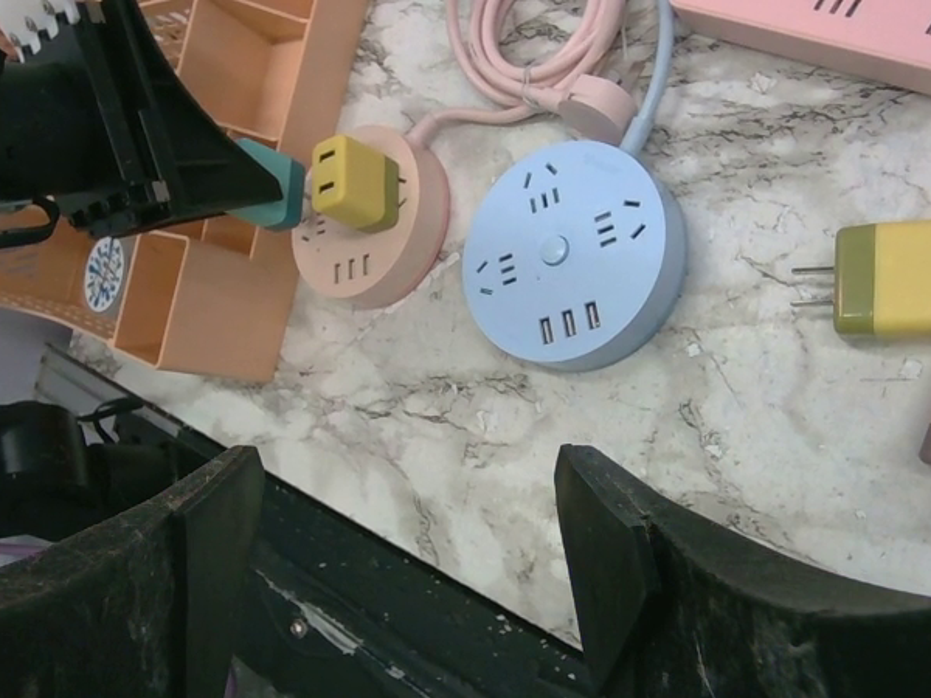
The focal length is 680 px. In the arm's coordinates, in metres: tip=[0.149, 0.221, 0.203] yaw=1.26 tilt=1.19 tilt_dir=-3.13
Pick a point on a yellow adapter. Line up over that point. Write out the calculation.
Yellow adapter: pixel (908, 264)
Spot straight below the gripper: (691, 484)
Offset right in the picture ≈ 0.091 m
Offset up in the picture ≈ 0.072 m
Picture right, in the arm's axes = (cos(yaw), sin(yaw)) = (cos(1.26), sin(1.26)) = (0.306, 0.952)
Picture up, in the arm's axes = (-sin(yaw), cos(yaw)) = (-0.952, 0.306)
Move = offset right · picture right + offset up · picture up = 0.091 · (0.306, 0.952) + 0.072 · (-0.952, 0.306) = (-0.041, 0.109) m
Goal = tip + move = (0.149, 0.221) + (-0.041, 0.109) = (0.108, 0.330) m
Distance to move = √((-0.041)² + 0.109²) = 0.116 m
Lined up already (within 0.02 m)? 0.116 ≥ 0.02, so no
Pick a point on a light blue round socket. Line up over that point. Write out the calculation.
Light blue round socket: pixel (574, 248)
Spot straight below the gripper: (691, 484)
Offset right in the picture ≈ -0.034 m
Offset up in the picture ≈ 0.109 m
Picture right, in the arm's axes = (cos(yaw), sin(yaw)) = (cos(1.26), sin(1.26)) = (0.306, 0.952)
Picture up, in the arm's axes = (-sin(yaw), cos(yaw)) = (-0.952, 0.306)
Move = offset right · picture right + offset up · picture up = -0.034 · (0.306, 0.952) + 0.109 · (-0.952, 0.306) = (-0.114, 0.001) m
Goal = tip + move = (0.149, 0.221) + (-0.114, 0.001) = (0.035, 0.222) m
Distance to move = √((-0.114)² + 0.001²) = 0.114 m
Lined up already (within 0.02 m)? 0.114 ≥ 0.02, so no
